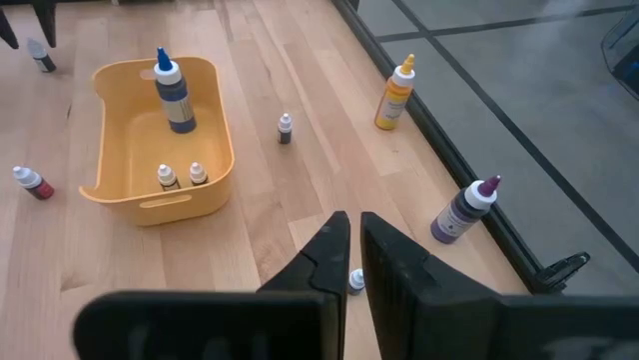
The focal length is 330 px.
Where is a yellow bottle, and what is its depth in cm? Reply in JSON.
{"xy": [400, 81], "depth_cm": 42.6}
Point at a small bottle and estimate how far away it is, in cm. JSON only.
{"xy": [30, 179], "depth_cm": 34.3}
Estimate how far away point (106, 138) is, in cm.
36.8
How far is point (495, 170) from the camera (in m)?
1.555
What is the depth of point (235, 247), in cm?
36.0
